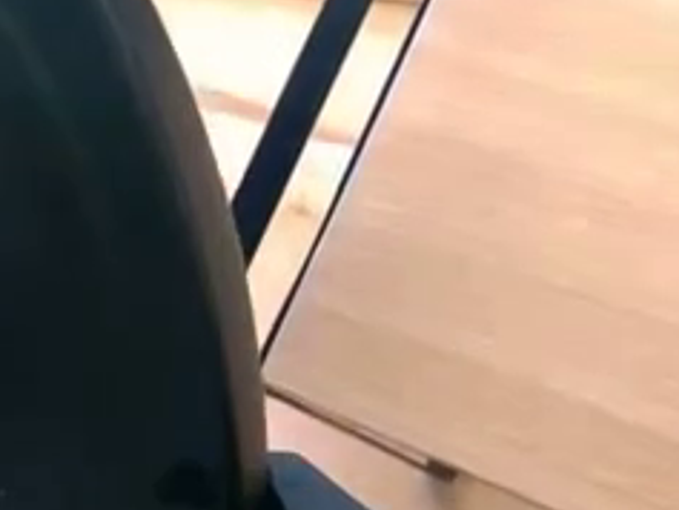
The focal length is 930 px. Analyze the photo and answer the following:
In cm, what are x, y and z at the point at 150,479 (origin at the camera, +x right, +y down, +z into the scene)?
(-2.5, 2.9, 11.7)

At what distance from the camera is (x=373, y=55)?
0.421 meters

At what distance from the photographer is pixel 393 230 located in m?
0.228

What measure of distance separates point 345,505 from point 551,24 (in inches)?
6.66

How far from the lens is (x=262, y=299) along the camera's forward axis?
0.401m

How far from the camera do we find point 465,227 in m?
0.224

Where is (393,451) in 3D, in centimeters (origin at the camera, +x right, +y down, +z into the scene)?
(1.2, 4.5, 21.6)

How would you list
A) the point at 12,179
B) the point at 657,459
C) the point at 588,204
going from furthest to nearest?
1. the point at 588,204
2. the point at 657,459
3. the point at 12,179

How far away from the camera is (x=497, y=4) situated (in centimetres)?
23.9

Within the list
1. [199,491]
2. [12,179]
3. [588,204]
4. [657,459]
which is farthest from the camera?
[588,204]

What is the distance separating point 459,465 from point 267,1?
29.9 cm

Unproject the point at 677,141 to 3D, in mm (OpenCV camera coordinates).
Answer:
(69, -23, 215)

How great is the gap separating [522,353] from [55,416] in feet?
0.372

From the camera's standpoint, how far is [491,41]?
237 millimetres

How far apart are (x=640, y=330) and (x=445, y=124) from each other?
0.215 feet

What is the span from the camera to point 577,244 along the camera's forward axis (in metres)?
0.215

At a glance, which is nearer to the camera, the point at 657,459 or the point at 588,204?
the point at 657,459

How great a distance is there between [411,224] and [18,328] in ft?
0.387

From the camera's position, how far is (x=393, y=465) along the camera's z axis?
1.181 ft

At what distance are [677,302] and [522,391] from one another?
3.5cm

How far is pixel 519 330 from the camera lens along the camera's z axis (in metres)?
0.212

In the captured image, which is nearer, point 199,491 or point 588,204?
point 199,491
